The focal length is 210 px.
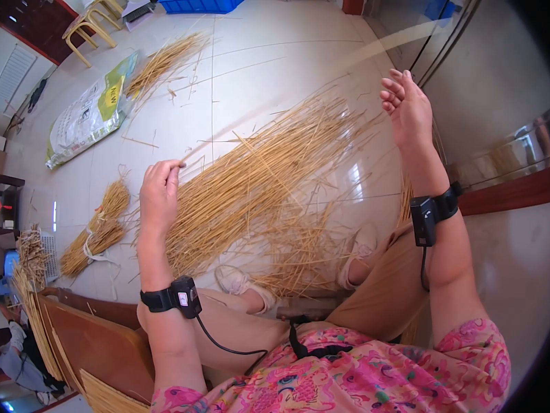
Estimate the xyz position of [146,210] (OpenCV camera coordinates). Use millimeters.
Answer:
(-192, 8, 277)

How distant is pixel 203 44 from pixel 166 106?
0.403m

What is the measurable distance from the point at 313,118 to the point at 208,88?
0.494 metres

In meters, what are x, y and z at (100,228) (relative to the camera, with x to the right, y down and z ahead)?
(-0.741, 0.100, 0.676)

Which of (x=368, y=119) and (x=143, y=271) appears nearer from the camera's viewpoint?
(x=143, y=271)

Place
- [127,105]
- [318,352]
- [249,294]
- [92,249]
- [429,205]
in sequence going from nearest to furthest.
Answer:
[429,205] < [318,352] < [249,294] < [92,249] < [127,105]

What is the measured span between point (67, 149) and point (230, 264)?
1.208 meters

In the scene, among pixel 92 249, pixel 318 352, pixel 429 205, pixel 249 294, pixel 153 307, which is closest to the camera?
pixel 429 205

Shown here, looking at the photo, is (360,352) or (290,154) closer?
(360,352)

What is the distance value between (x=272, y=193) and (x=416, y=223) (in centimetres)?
53.5

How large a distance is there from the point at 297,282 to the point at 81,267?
107.2 centimetres

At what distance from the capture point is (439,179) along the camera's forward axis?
0.730 feet

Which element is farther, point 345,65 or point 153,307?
point 345,65

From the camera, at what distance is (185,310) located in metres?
0.285

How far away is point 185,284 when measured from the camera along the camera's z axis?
28.2 centimetres

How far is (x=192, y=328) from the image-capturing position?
0.313 m

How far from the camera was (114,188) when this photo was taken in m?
0.732

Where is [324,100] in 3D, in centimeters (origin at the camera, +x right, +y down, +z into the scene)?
(20.7, -42.2, 76.3)

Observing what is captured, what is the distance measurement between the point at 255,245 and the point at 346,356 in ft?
1.701

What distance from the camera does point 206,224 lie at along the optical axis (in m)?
0.721

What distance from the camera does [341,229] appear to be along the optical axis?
0.724m

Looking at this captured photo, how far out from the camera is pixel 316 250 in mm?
711

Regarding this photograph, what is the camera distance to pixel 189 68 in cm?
83.4
